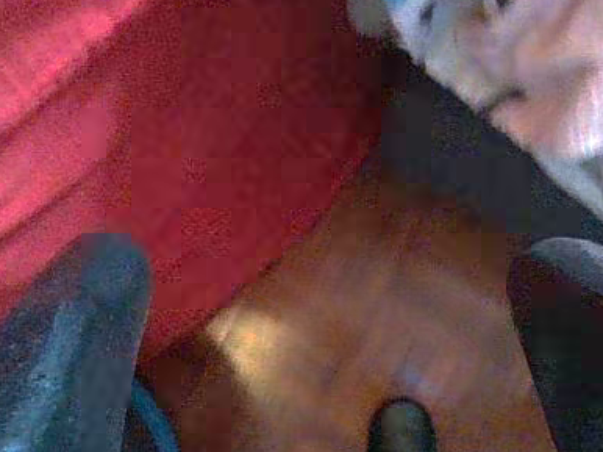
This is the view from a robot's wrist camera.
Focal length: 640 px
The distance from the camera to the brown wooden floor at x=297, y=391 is 66.4 cm.
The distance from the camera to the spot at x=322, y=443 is 65.4 cm.
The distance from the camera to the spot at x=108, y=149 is 34.5 cm.
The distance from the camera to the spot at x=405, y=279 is 66.6 cm.
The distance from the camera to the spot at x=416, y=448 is 61.0 cm.
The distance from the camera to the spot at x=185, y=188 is 44.3 cm.
